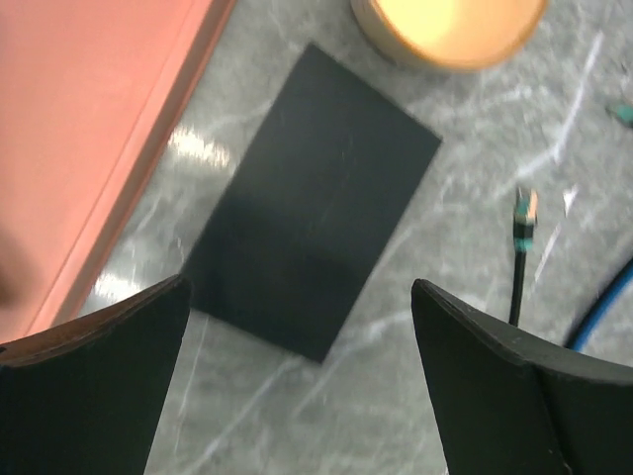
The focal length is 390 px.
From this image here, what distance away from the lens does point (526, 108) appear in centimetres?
28.0

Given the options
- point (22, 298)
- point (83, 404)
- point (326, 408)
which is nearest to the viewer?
point (83, 404)

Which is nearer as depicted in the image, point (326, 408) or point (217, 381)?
point (217, 381)

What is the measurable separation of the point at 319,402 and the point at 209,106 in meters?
0.202

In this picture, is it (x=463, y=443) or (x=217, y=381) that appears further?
(x=217, y=381)

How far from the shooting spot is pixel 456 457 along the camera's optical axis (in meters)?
0.101

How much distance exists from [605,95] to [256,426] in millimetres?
357

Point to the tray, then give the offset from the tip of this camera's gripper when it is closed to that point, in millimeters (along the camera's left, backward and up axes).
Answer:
[89,119], offset (105, -40, 77)

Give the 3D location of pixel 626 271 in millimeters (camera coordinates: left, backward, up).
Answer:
(-258, -317, -26)

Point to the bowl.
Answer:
[450, 30]

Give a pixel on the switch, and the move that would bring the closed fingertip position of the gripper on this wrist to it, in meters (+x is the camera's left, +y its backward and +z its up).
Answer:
(312,198), offset (-0.004, -0.069, 0.041)

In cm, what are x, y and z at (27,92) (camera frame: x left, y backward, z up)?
(13.6, -18.1, 7.0)

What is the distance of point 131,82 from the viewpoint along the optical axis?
193mm

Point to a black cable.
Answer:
(518, 287)

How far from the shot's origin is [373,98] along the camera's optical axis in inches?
8.65

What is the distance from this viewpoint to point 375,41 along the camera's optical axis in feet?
0.717

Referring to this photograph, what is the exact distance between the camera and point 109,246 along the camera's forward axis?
0.212 m

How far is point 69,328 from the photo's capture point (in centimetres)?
9.2

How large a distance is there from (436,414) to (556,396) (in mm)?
66

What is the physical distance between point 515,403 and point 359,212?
0.163 metres

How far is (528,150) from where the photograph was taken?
0.935 feet
